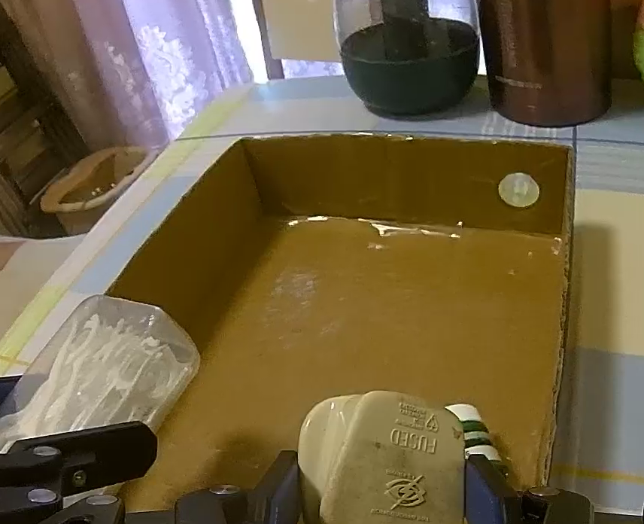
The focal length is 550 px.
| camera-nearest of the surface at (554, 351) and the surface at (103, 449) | The surface at (103, 449). |
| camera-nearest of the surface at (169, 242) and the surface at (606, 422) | The surface at (606, 422). |
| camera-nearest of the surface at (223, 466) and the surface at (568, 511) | The surface at (568, 511). |
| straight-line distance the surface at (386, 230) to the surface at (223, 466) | 18.1 cm. |
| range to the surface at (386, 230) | 35.9 cm. |
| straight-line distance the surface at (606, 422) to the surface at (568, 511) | 16.7 cm. |
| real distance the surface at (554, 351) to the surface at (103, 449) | 20.9 cm. |
